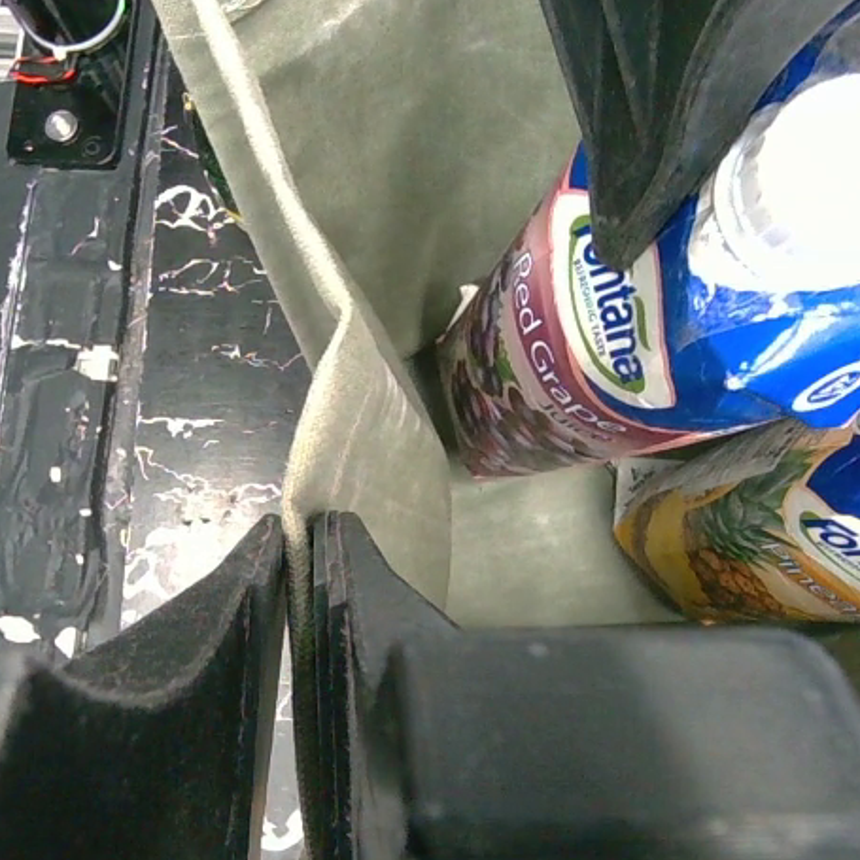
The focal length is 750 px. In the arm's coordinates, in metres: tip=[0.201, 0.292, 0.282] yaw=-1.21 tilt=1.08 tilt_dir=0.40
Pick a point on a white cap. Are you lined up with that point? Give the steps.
White cap: at (830, 188)
Going straight down, the gripper lands at: (303, 525)
Gap right in the picture ≈ 0.088 m
Gap up in the picture ≈ 0.050 m
Picture right, in the arm's axes = (cos(yaw), sin(yaw)) = (cos(-1.21), sin(-1.21)) = (0.353, -0.936)
Picture up, in the arm's axes = (-sin(yaw), cos(yaw)) = (0.936, 0.353)
Move = gap right * picture right + gap up * picture up = 0.088 * (0.353, -0.936) + 0.050 * (0.936, 0.353) = (0.078, -0.065) m
Target = tip + move = (0.201, 0.292) + (0.078, -0.065) = (0.279, 0.227) m
Length of the move = sqrt(0.078^2 + (-0.065)^2) = 0.102 m
Lined up (within 0.02 m)? 0.102 >= 0.02, so no
